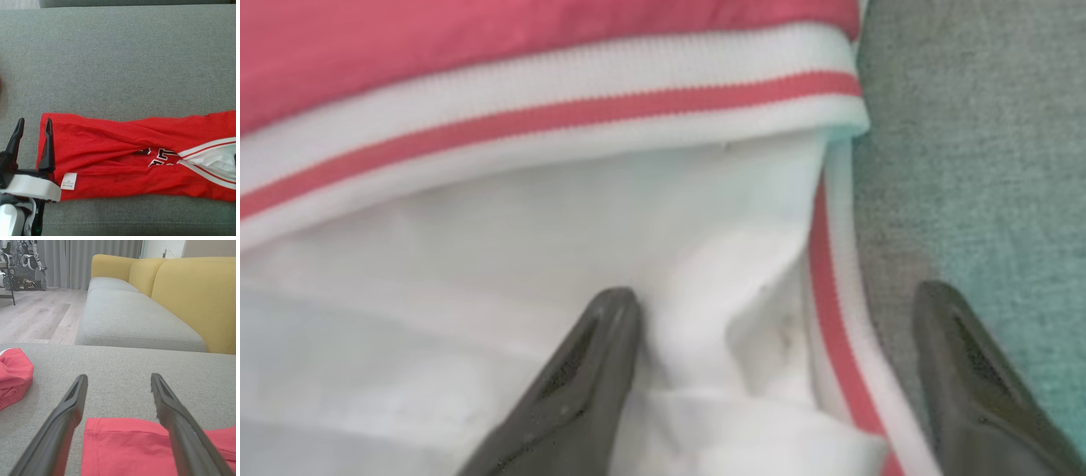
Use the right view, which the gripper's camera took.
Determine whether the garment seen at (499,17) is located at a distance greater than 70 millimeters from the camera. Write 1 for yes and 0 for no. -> 1
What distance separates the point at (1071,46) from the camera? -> About 100 millimeters
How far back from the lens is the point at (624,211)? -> About 105 millimeters
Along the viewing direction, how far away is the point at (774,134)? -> About 98 millimeters
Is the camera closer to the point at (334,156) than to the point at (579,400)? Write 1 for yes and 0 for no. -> 0
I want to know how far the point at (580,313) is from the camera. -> About 107 millimeters
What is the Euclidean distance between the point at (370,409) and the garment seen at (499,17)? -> About 60 millimeters
